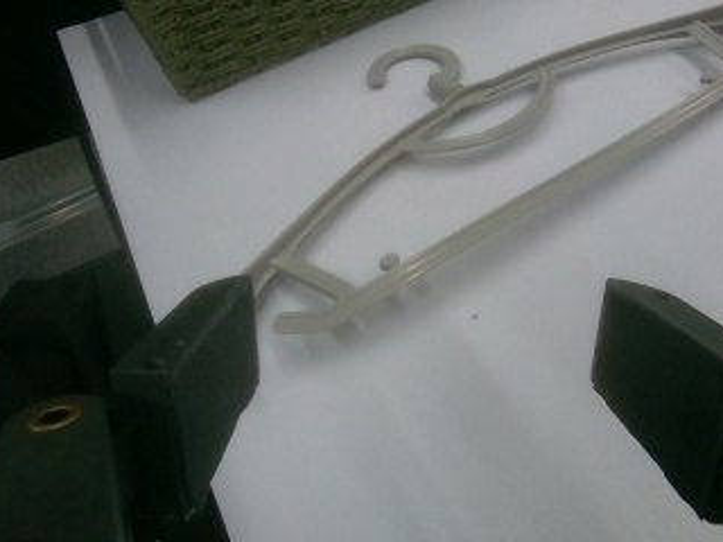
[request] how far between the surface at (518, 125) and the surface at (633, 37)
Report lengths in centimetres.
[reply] About 11.8 centimetres, straight-line.
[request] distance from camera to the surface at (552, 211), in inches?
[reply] I'd say 10.1 inches.
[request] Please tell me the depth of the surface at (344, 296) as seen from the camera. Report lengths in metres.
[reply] Its depth is about 0.222 metres.
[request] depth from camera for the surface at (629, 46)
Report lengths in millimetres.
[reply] That's 326 millimetres.
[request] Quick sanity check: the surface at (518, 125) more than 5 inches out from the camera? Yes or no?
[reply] yes
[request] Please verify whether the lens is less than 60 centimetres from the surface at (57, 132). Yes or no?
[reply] no
